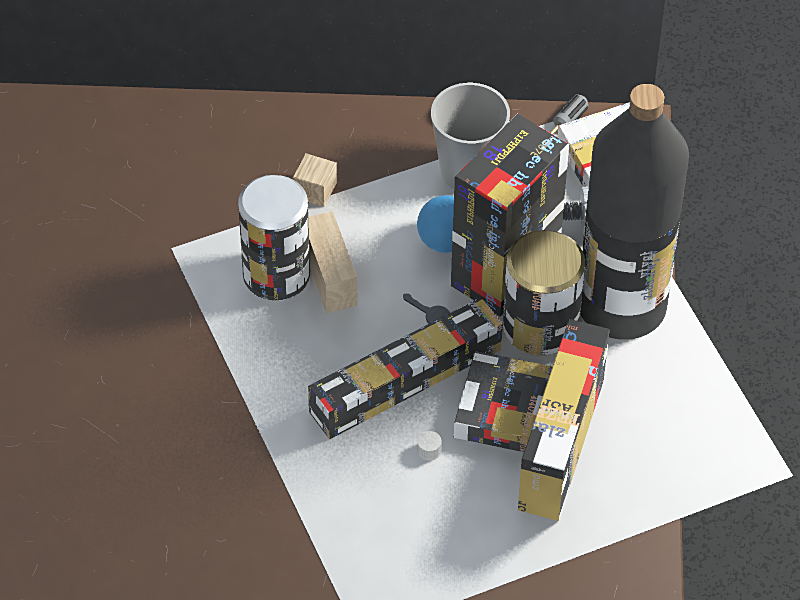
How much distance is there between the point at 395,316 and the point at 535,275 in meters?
0.174

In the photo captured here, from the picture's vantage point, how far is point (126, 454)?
2.617 meters

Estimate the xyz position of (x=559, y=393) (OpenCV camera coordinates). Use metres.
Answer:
(0.146, 0.086, 2.554)

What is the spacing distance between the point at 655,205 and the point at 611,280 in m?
0.122

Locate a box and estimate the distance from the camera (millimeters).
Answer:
[563, 420], 2537 millimeters

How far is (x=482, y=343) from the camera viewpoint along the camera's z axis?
2660mm

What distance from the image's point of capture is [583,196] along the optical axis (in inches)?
108.21

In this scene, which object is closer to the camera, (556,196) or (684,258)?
(556,196)

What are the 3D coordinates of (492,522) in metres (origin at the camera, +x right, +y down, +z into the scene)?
(0.086, 0.206, 2.575)

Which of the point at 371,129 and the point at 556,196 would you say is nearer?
the point at 556,196

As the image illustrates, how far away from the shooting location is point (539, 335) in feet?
8.711

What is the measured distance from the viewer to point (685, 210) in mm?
3564

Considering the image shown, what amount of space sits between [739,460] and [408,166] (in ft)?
1.544

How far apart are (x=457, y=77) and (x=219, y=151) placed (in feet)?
1.653

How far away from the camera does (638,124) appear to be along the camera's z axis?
2.483 metres

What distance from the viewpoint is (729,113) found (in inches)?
144.10

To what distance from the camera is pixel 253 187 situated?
8.697ft

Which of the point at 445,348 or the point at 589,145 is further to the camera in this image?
the point at 589,145
